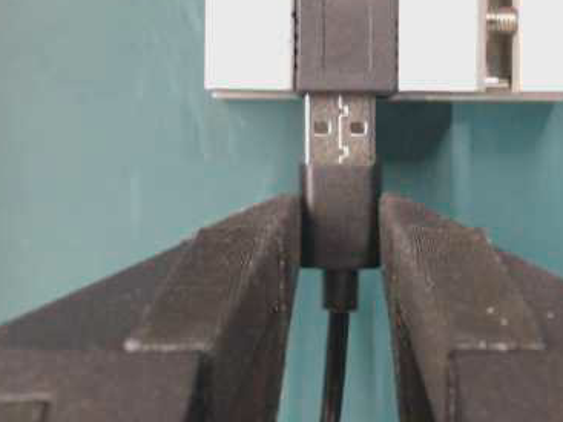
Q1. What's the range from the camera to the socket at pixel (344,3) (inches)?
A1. roughly 7 in

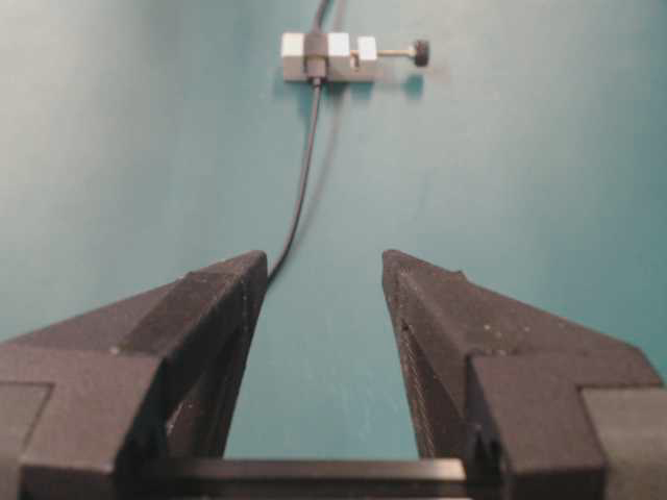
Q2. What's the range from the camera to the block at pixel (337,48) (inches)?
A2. roughly 18 in

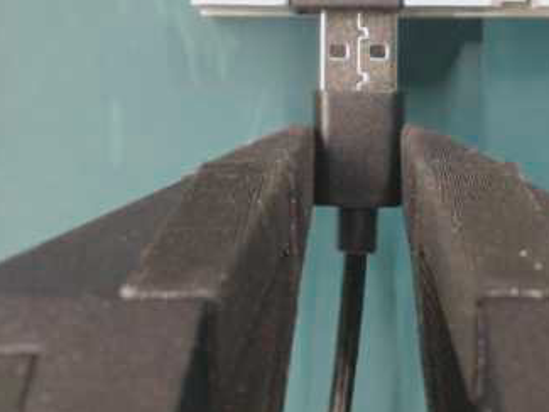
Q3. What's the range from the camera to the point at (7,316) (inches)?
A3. roughly 3 in

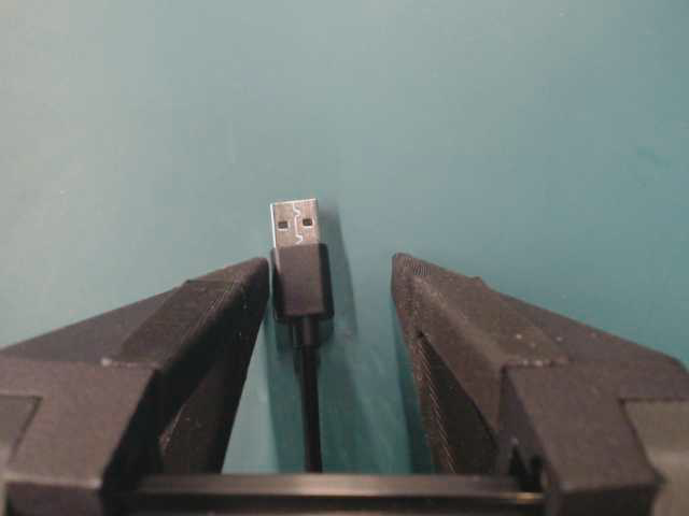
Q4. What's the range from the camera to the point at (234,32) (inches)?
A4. roughly 7 in

